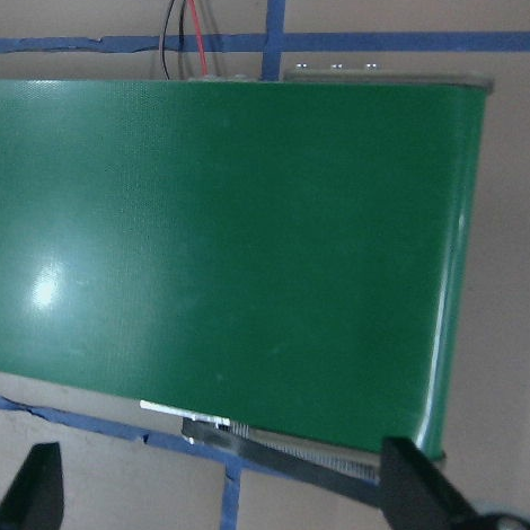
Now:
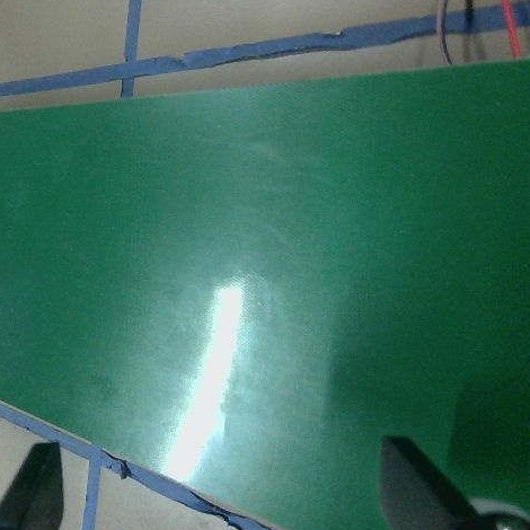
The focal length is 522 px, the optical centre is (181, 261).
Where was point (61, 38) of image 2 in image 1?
out of view
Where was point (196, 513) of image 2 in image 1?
[7, 412]
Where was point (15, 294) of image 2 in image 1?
out of view
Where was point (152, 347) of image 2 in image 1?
out of view
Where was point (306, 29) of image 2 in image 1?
[76, 33]
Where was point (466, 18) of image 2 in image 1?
[179, 41]
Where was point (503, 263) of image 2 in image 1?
[175, 204]
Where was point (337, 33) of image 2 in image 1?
[98, 39]
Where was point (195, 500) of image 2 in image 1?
[5, 402]
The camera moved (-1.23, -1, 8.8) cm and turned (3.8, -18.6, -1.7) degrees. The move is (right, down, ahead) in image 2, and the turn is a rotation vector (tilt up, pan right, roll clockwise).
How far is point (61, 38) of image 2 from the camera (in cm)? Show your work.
Match in image 1: out of view, so can't triangulate
Depth ≈ 34.9 cm
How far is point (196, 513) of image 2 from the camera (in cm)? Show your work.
Match in image 1: (7, 412)
Lens distortion: small
Without the rotation = (7, 412) rotated by (-3.8, 18.6, 1.7) degrees = (176, 439)
Shift in y = 439 − 513 = -74 px
Pixels from centre = 439 − 261 = 178 px
Depth = (focal length × move down − pixels from centre × move ahead) ÷ shift = (522 × (-1) − 178 × 8.8) ÷ (-74) = (-522 − 1566.4) ÷ (-74) = -2088.4 ÷ (-74) = 28.2 cm
